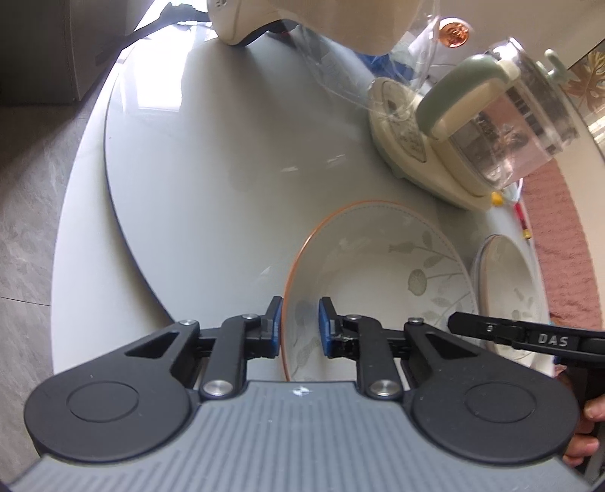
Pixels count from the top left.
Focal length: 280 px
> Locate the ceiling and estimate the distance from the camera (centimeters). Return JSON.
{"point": null, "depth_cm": null}
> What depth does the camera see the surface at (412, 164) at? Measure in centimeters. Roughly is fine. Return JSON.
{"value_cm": 28}
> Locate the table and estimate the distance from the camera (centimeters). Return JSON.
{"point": [188, 170], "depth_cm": 21}
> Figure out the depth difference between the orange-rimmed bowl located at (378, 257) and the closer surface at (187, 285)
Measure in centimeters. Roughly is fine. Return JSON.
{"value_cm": 5}
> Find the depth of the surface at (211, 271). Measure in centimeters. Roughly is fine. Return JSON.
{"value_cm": 19}
